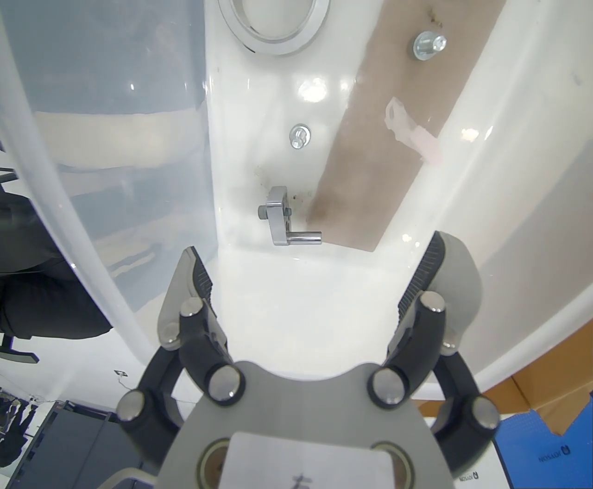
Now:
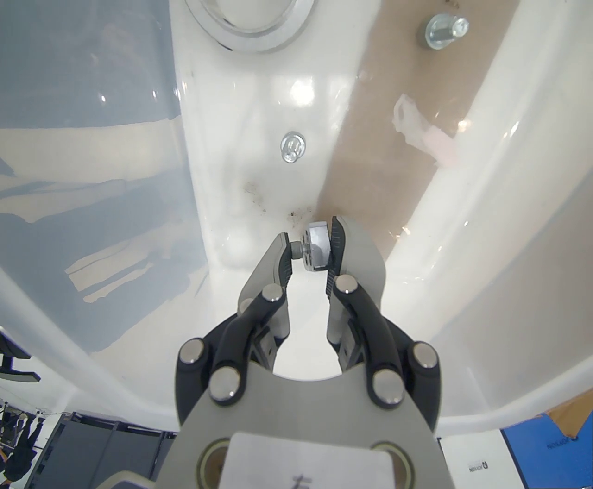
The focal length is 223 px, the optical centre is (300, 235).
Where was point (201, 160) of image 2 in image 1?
[219, 144]
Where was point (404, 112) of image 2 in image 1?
[394, 113]
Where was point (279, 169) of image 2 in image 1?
[285, 156]
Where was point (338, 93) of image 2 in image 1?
[339, 93]
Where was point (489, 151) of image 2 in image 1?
[469, 150]
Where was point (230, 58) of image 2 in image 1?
[252, 59]
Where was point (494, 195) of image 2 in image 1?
[474, 190]
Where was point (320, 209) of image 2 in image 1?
[319, 194]
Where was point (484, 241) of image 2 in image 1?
[465, 233]
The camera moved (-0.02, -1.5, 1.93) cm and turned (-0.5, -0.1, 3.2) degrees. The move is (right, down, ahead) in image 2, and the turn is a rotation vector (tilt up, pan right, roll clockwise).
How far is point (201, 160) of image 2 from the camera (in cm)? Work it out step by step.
Match in image 1: (219, 144)
Lens distortion: small
Corrected for the turn = (219, 144) rotated by (0.5, 0.1, -3.2) degrees = (214, 146)
Parallax in y = 146 - 160 = -14 px
Pixels from centre = 146 - 235 = -89 px
Depth = (focal length × move down - pixels from centre × move ahead) / parallax = (223 × (-1.5) - (-89) × 1.93) / (-14) = (-334.5 - (-171.77)) / (-14) = -162.73 / (-14) = 11.6 cm
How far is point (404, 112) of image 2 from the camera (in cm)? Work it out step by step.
Match in image 1: (394, 113)
Lens distortion: small
Corrected for the turn = (394, 113) rotated by (0.5, 0.1, -3.2) degrees = (388, 105)
Parallax in x = 388 - 404 = -16 px
Pixels from centre = 388 - 300 = 88 px
Depth = (focal length × move right - pixels from centre × move ahead) / parallax = (223 × (-0.02) - 88 × 1.93) / (-16) = (-4.46 - 169.84) / (-16) = -174.3 / (-16) = 10.9 cm
